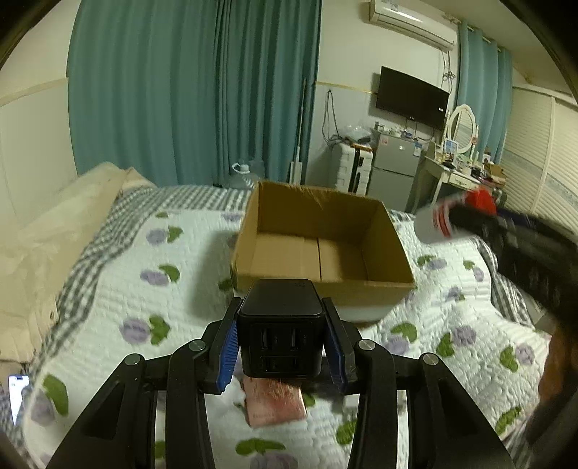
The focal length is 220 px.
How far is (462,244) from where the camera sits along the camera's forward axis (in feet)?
1.347

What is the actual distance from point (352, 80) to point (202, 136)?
57.92 inches

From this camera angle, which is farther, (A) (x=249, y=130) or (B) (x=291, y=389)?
(A) (x=249, y=130)

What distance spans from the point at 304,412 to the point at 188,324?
0.188m

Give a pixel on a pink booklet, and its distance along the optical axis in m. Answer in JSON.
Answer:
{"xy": [275, 400], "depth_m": 0.220}

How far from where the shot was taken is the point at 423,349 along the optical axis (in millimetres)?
268

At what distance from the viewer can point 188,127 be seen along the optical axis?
1.443m

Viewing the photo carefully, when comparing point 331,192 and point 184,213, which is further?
point 184,213

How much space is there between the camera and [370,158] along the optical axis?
1557 millimetres

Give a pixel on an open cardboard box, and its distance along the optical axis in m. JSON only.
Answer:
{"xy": [322, 285], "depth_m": 0.227}

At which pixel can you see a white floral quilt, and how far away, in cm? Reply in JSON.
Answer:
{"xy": [152, 289], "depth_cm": 28.6}

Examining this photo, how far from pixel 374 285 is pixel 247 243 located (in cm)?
17.5

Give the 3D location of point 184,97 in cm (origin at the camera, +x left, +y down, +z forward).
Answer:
(71.2, -111.0, 126.1)

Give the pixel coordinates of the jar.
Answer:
(428, 225)

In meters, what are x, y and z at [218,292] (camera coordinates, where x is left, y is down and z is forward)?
(0.095, 0.068, 0.326)

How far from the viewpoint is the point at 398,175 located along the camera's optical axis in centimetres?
161.4

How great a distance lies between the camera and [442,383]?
0.155 feet

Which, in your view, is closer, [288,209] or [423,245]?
[288,209]

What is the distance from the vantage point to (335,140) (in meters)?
1.802

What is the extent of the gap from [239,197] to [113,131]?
3.061ft

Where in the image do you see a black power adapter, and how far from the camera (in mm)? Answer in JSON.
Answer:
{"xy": [282, 325], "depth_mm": 92}

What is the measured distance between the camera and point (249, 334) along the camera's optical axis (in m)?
0.093

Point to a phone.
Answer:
(16, 393)
